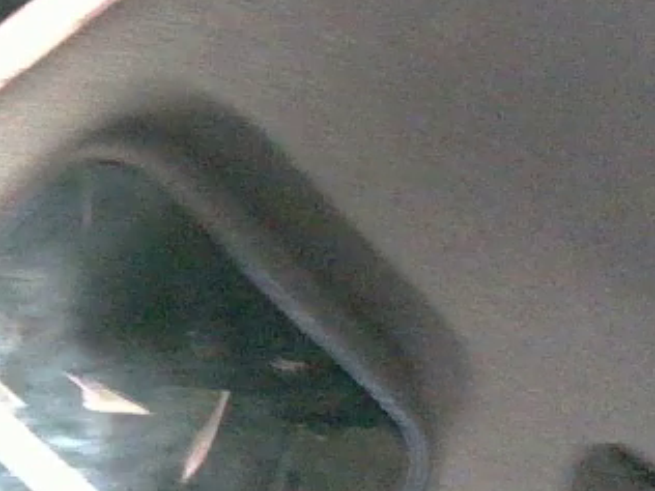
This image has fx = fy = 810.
**Work out how far the spot at pixel (515, 353) is from the camera's viewpoint. [inches]**
5.0 inches.

**So how far away from us is the spot at pixel (338, 150) in this picture (inches)?**
4.6 inches.

**I need to know if the spot at pixel (233, 179) is closer than 10 inches to the camera.**
Yes.

**Measure the spot at pixel (110, 13) to the spot at pixel (233, 179), straight line. [inches]**
1.1 inches.

**what is distance of the spot at pixel (444, 146) to the camera
[inches]**
4.6 inches.

**Give me the direct distance from the spot at pixel (69, 465) to the spot at pixel (515, 353). [inches]**
2.8 inches.

**how far is it the spot at pixel (338, 150) to the spot at pixel (75, 371)
[inches]**
2.1 inches.

**Report the depth value at the spot at pixel (69, 465). [inches]**
5.0 inches.

